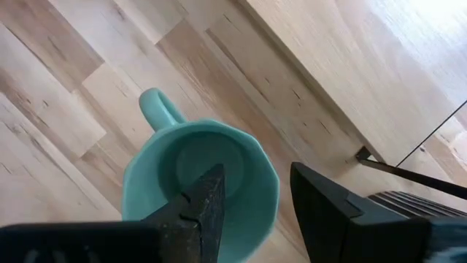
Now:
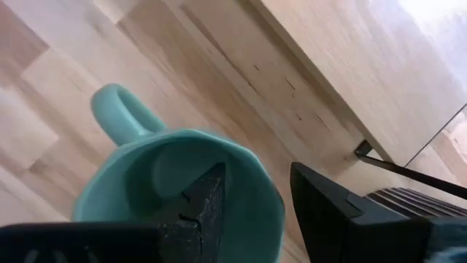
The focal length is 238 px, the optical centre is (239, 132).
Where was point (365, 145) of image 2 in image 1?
[365, 150]
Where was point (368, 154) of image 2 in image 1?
[367, 158]
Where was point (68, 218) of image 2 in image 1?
[108, 200]
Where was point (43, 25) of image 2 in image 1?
[101, 46]
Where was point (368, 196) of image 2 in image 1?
[369, 197]
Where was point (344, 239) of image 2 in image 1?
on the gripper
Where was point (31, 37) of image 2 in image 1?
[92, 55]
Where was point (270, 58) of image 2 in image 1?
[279, 72]
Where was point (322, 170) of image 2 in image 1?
[325, 171]
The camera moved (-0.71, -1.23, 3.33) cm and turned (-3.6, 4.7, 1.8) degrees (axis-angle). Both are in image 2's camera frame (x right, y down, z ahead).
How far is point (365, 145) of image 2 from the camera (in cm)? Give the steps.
Match in image 1: (365, 150)
Lens distortion: small
Corrected for the turn = (365, 150) rotated by (3.6, -4.7, -1.8) degrees = (341, 131)
Parallax in x = 341 − 365 = -24 px
Pixels from centre = 341 − 239 = 102 px
Depth = (focal length × move right − pixels from centre × move ahead) / parallax = (238 × (-0.71) − 102 × 3.33) / (-24) = (-168.98 − 339.66) / (-24) = -508.64 / (-24) = 21.2 cm
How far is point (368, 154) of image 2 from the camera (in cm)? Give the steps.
Match in image 1: (367, 158)
Lens distortion: small
Corrected for the turn = (367, 158) rotated by (3.6, -4.7, -1.8) degrees = (343, 139)
Parallax in x = 343 − 368 = -25 px
Pixels from centre = 343 − 239 = 104 px
Depth = (focal length × move right − pixels from centre × move ahead) / parallax = (238 × (-0.71) − 104 × 3.33) / (-25) = (-168.98 − 346.32) / (-25) = -515.3 / (-25) = 20.6 cm
